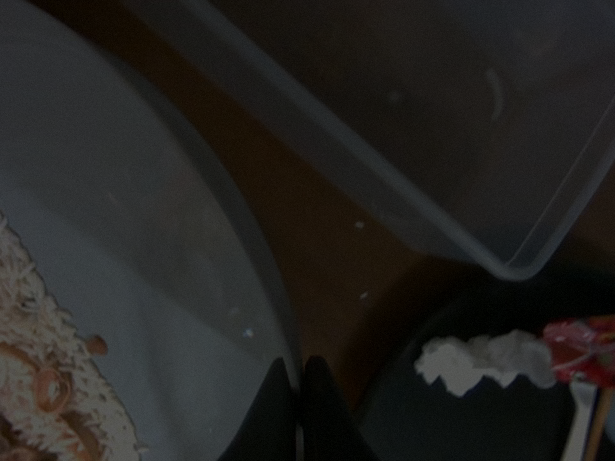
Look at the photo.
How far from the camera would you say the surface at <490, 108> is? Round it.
32 centimetres

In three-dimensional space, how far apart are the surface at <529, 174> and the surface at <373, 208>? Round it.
10 centimetres

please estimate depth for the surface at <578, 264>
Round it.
33 centimetres

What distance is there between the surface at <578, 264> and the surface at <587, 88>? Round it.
14 centimetres

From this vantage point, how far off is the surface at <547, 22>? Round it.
27 centimetres

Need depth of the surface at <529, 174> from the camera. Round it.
25 centimetres

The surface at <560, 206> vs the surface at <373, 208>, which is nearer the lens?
The surface at <560, 206>

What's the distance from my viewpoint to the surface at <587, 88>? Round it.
27 centimetres

